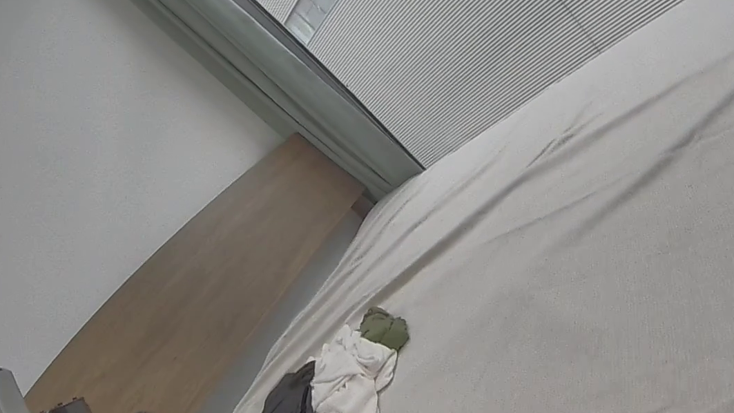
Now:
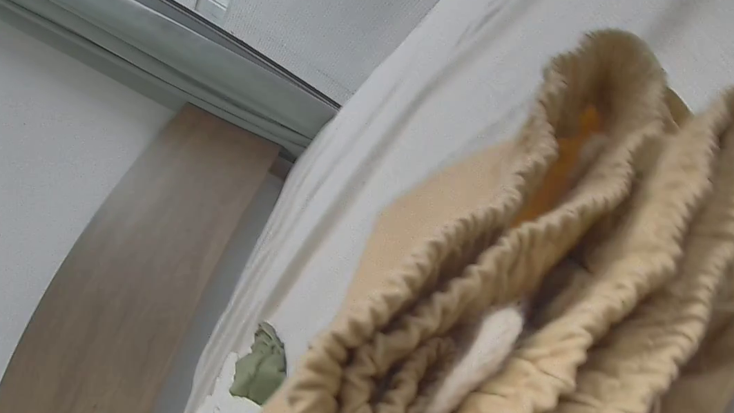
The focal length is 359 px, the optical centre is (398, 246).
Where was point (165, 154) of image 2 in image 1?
[273, 170]
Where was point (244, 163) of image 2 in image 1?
[335, 194]
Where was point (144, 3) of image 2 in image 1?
[281, 43]
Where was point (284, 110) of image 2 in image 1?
[377, 158]
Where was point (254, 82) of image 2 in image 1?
[360, 131]
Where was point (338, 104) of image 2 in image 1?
[423, 166]
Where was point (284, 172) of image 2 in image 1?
[365, 210]
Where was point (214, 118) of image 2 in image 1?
[316, 151]
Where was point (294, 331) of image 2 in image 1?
[412, 309]
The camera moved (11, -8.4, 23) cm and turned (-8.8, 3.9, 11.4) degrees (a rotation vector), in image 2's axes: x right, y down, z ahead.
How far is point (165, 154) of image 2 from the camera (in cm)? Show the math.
In image 1: (273, 170)
Lens distortion: too large to triangulate
Depth by eye ≈ 100.6 cm
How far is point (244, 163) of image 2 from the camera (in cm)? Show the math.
In image 1: (335, 194)
Lens distortion: too large to triangulate
Depth by eye ≈ 114.7 cm
